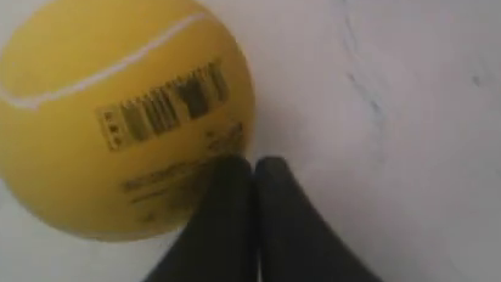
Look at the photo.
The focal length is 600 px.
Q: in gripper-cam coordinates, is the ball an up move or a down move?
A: up
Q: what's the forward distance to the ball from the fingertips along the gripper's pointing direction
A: about 0.6 centimetres
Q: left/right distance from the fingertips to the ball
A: left by 2.3 centimetres
